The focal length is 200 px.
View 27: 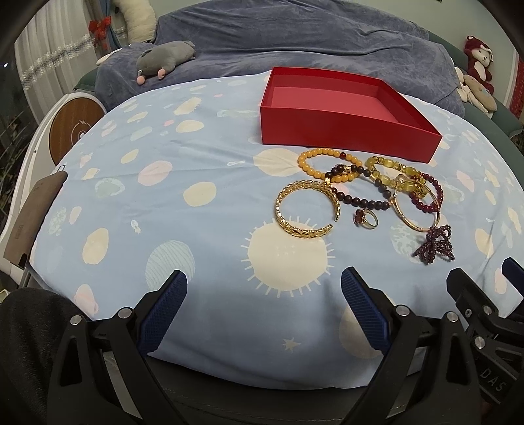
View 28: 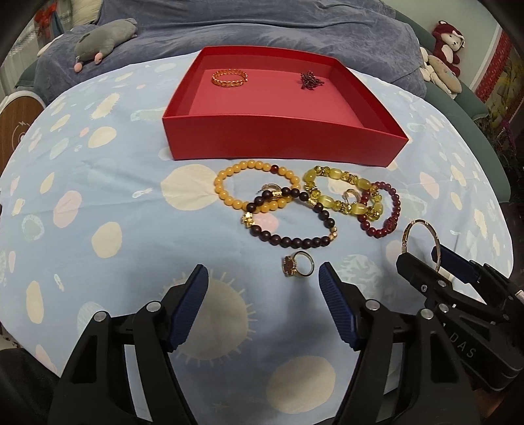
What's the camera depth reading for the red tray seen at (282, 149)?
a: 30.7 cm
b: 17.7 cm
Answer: b
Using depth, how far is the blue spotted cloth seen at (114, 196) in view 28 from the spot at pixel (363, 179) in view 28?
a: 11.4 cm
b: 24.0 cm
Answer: b
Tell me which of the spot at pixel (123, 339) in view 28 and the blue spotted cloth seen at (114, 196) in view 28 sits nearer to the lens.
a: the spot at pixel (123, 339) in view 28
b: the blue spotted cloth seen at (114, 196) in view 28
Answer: a
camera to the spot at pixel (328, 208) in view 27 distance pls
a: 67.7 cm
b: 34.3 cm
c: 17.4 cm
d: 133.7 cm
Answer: c
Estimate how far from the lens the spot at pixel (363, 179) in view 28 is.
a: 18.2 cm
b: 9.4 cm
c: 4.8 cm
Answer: a
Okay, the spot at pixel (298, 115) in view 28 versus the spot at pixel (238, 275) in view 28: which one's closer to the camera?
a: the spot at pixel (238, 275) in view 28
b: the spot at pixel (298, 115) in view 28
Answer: a
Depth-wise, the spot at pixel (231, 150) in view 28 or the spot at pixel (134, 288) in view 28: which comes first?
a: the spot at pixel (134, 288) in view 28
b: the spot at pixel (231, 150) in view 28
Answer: a
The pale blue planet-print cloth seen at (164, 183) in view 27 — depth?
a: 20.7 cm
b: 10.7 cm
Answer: a
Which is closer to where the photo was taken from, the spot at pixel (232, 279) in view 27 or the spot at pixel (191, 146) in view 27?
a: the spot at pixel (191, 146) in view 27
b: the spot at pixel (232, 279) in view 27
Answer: b
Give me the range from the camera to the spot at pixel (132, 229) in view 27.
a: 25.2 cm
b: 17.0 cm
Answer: b
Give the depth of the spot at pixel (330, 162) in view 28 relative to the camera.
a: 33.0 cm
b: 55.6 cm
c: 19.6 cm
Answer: c
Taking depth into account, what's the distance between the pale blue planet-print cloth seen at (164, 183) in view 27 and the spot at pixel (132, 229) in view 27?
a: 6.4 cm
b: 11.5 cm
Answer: a
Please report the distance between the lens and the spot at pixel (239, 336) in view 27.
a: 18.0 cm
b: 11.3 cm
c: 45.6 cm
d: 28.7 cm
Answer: b
